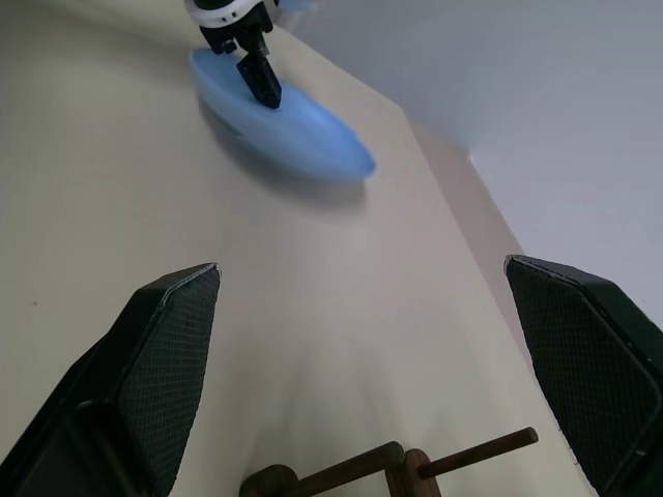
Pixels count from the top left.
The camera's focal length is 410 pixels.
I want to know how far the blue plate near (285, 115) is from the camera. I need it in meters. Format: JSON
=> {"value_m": 0.431}
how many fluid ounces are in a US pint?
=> A US pint is 16 US fluid ounces.
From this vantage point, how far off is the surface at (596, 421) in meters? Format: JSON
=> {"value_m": 0.068}
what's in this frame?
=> A wrist-camera view of a pale tabletop with a tilted blue dish-like object near another black and white gripper, some brown wooden rod-like parts at the bottom, and two black gripper fingers at the edges.
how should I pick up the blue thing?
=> Pinch it gently by the rim.
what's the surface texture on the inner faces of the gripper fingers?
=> They have a fine grid-like texture.
